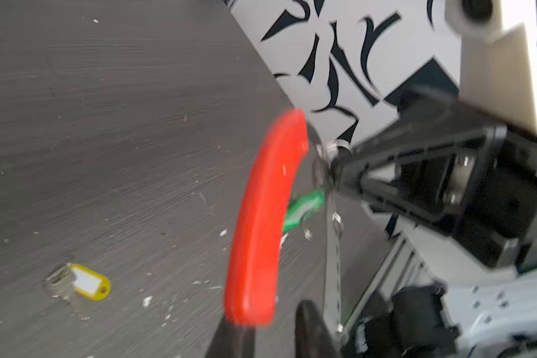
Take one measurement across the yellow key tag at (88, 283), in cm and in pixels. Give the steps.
Physical size ≈ 3.7 cm
Endpoints: (75, 277), (109, 293)
Size in the image = √((109 - 75)² + (293 - 277)²) = 38 px
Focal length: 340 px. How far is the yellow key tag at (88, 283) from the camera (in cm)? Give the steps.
Distance = focal length × physical size / size in the image = 340 × 3.7 / 38 = 33.1 cm
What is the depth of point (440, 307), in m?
0.448
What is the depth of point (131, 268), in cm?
37.7
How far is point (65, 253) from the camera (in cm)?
34.6
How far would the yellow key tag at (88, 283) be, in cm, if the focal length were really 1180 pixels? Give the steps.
Distance = focal length × physical size / size in the image = 1180 × 3.7 / 38 = 114.9 cm
